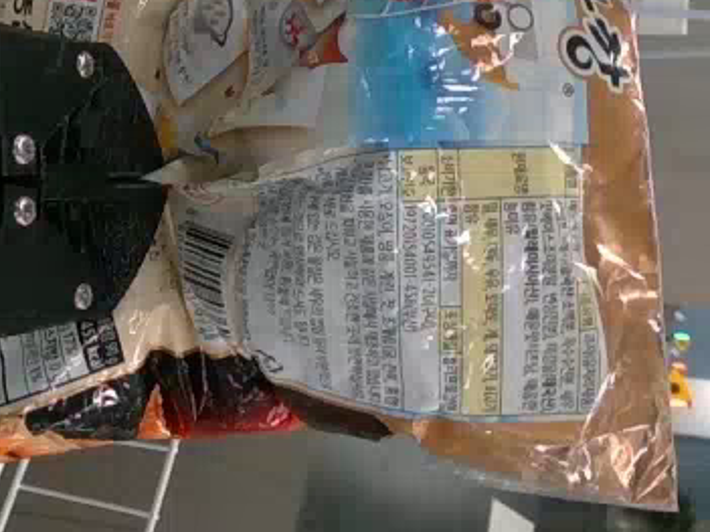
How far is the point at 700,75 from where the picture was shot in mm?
1441

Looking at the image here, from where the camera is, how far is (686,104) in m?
1.438

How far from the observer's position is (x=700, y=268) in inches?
66.49

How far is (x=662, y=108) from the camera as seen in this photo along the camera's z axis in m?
1.456

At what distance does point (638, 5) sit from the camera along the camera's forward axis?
60.23 inches
